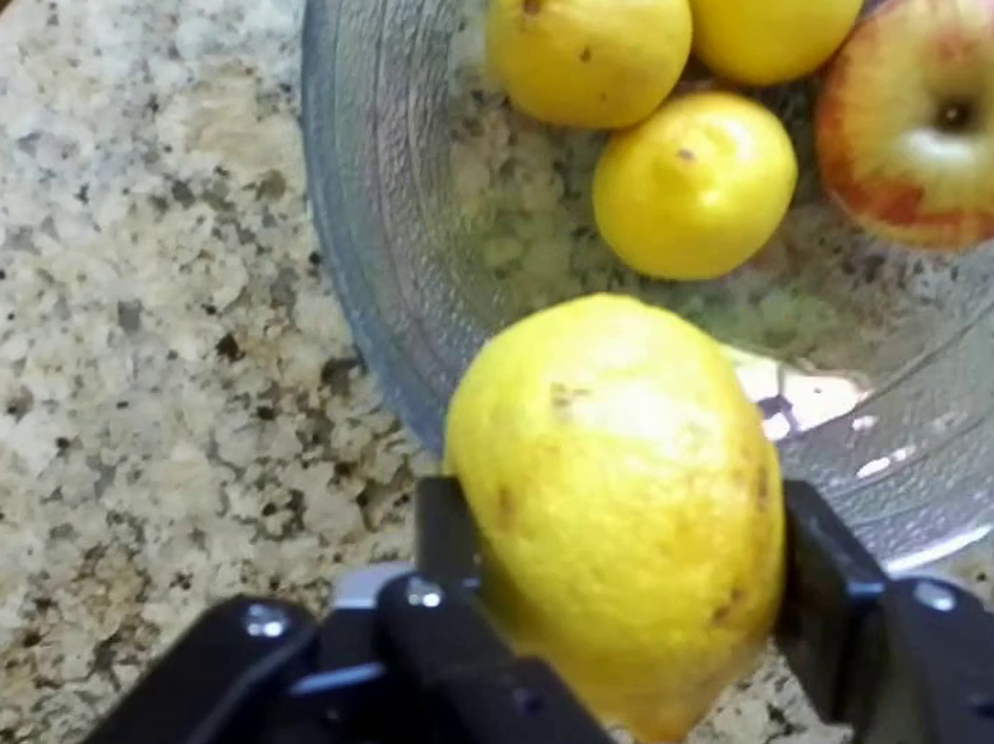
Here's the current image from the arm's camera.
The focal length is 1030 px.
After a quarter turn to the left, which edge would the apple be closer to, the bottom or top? Top.
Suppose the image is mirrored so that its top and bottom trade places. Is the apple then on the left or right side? Right.
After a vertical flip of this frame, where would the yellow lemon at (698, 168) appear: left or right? Right.
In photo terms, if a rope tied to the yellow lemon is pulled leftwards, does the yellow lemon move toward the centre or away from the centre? Toward the centre.
